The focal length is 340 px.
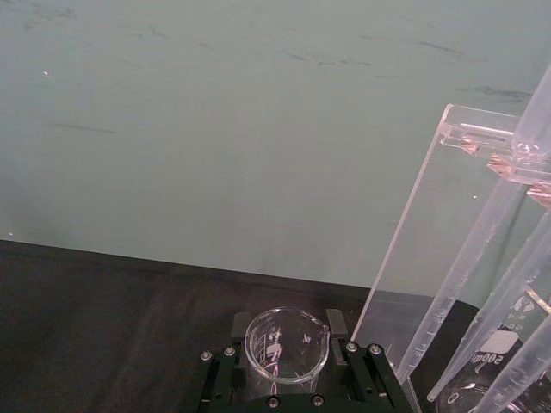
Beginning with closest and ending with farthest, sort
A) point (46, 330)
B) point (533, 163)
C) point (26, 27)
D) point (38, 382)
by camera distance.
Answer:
point (533, 163), point (38, 382), point (46, 330), point (26, 27)

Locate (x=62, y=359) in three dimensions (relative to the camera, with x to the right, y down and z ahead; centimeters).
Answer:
(-13.7, 9.9, 21.8)

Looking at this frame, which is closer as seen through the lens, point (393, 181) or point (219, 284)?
point (219, 284)

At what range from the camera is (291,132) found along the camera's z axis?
61.3 centimetres

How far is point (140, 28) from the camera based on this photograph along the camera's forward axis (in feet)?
1.737

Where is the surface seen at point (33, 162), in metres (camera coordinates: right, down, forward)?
(-0.465, -0.088, 0.648)

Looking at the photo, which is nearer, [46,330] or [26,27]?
[46,330]

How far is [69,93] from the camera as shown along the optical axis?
1.908ft

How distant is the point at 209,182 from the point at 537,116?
0.597 metres

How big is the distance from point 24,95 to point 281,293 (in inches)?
23.24

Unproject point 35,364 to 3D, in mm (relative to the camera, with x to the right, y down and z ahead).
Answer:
(-150, 99, 212)

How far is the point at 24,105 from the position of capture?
0.592 metres

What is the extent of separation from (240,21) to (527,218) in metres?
0.680

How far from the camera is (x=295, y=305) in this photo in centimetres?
28.6

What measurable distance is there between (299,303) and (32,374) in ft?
0.622

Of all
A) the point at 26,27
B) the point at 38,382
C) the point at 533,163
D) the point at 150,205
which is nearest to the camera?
the point at 533,163

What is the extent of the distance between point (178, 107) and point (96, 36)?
0.532ft

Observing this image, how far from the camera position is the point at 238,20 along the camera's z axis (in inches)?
20.45

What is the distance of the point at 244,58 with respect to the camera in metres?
0.548

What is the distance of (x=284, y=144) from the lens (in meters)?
0.627

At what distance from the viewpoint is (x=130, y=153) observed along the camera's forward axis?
2.098 ft

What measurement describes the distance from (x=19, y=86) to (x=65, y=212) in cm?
25.8

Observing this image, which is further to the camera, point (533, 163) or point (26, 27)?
point (26, 27)
